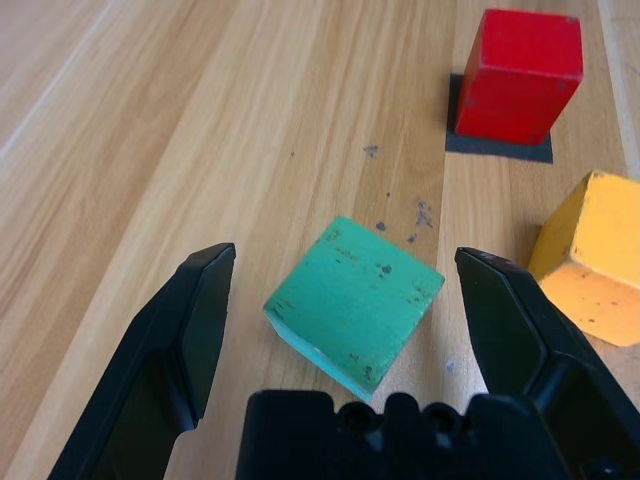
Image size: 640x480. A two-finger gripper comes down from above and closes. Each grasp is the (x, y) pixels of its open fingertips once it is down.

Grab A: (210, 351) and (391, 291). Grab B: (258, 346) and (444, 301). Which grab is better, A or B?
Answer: B

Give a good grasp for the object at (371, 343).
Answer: [[267, 257], [456, 403]]

